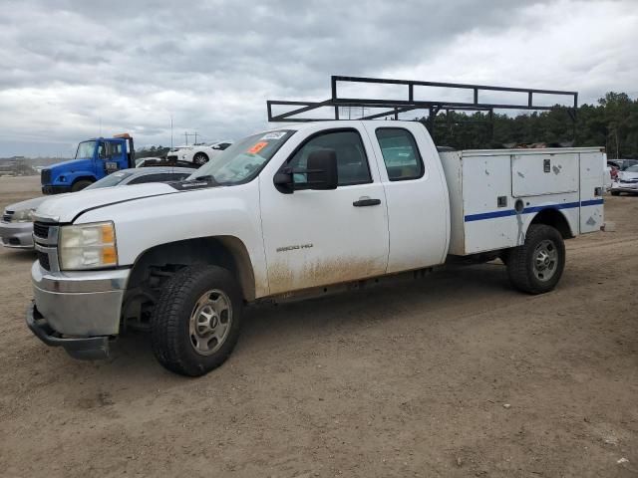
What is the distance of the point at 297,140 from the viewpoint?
4.64 m

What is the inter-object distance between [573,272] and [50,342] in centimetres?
651

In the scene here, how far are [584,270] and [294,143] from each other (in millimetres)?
5002

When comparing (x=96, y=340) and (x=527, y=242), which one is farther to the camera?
(x=527, y=242)

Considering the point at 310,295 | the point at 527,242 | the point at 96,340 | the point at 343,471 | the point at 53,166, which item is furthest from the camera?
the point at 53,166

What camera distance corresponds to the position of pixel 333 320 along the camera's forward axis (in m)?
5.41

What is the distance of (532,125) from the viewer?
697 centimetres

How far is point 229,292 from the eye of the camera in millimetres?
4152

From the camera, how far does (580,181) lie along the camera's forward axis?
644cm

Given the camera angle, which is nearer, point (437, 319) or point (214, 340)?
point (214, 340)

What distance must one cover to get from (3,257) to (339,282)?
299 inches

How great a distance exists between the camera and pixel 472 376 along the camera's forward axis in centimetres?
398

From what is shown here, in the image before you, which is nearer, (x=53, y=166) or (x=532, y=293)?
(x=532, y=293)

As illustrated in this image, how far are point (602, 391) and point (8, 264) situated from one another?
880 cm

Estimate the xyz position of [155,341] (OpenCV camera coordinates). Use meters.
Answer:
(-1.17, 0.73, 3.84)

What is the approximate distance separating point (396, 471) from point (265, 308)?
3.29m

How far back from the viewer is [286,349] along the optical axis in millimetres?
4664

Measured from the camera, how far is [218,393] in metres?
3.81

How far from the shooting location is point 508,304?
5.84 m

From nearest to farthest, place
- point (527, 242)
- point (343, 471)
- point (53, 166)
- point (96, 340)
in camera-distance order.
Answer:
1. point (343, 471)
2. point (96, 340)
3. point (527, 242)
4. point (53, 166)

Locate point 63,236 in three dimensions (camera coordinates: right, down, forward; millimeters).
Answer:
(-1740, -17, 3660)

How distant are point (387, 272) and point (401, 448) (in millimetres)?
2220

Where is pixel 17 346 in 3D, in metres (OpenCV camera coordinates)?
(-2.73, 0.97, 4.87)
